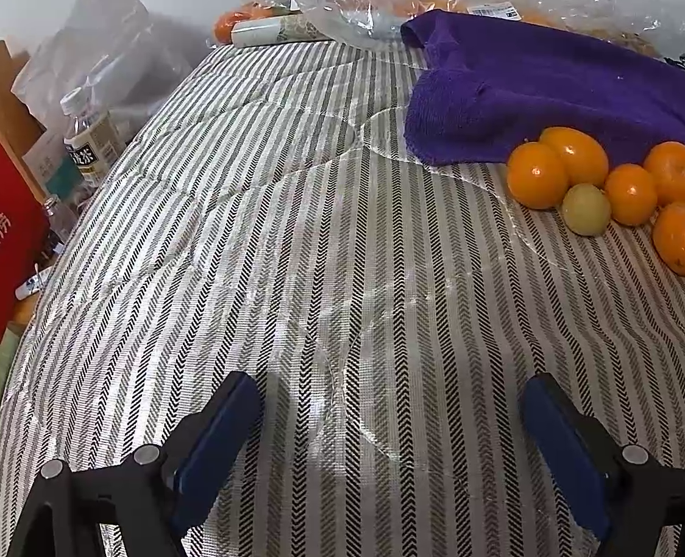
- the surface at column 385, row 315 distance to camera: 135 mm
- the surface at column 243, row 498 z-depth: 98 mm
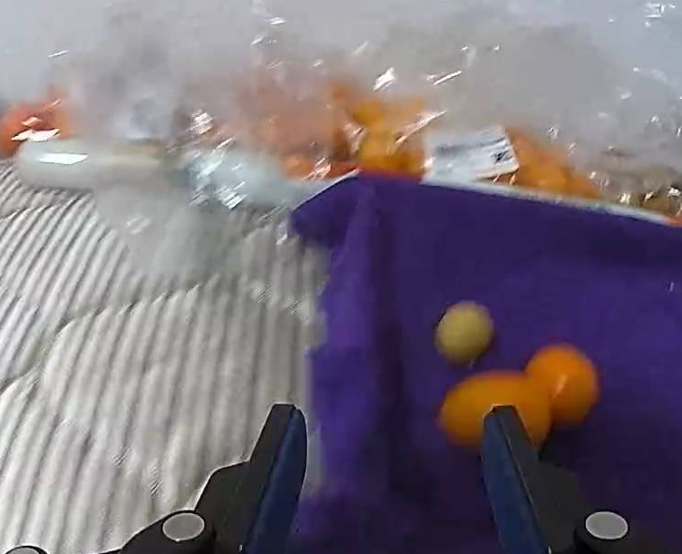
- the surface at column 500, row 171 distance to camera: 343 mm
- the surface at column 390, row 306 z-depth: 249 mm
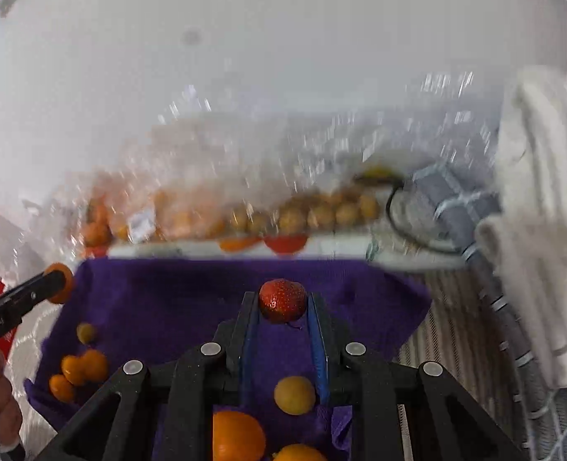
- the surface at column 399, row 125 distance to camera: 149 mm
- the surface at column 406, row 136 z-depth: 153 mm
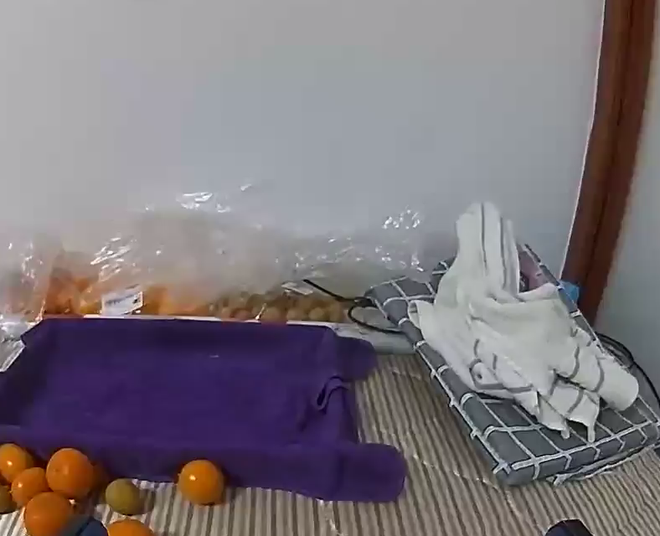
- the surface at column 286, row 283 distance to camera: 630 mm
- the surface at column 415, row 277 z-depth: 626 mm
